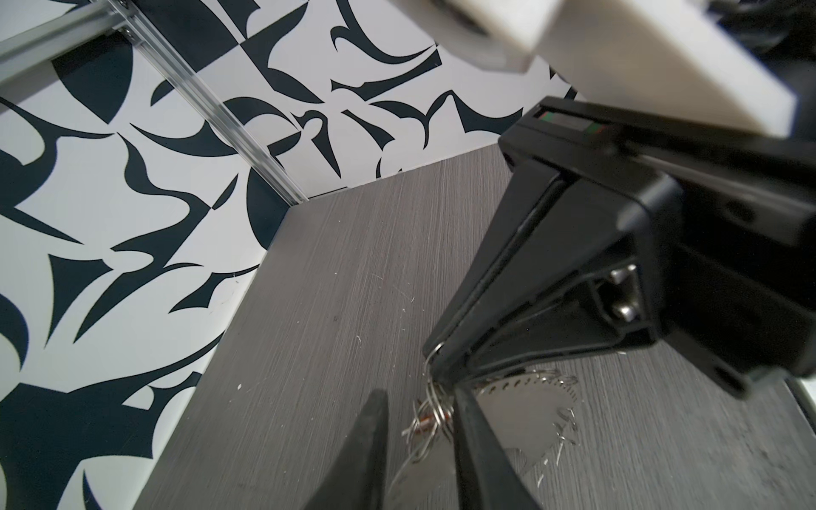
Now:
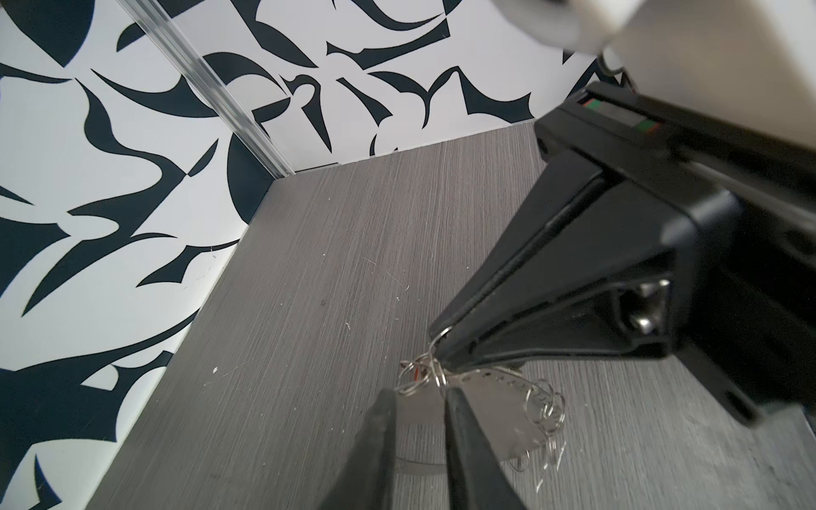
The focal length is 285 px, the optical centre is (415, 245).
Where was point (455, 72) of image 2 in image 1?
[450, 95]
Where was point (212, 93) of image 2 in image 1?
[232, 133]
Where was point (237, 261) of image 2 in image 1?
[257, 284]
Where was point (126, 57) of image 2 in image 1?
[158, 109]
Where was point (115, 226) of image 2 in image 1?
[150, 258]
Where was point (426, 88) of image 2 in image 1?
[424, 112]
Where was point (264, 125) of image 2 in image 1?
[279, 158]
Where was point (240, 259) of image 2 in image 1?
[260, 282]
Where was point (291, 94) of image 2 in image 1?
[301, 129]
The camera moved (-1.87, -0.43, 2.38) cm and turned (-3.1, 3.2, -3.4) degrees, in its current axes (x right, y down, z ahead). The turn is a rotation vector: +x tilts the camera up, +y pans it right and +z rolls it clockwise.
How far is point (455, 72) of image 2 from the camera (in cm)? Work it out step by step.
Match in image 1: (450, 95)
Lens distortion: small, but non-square pixels can throw off triangulation
Depth: about 51.8 cm
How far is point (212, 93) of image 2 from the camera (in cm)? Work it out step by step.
Match in image 1: (232, 133)
Lens distortion: small, but non-square pixels can throw off triangulation
Depth: about 58.0 cm
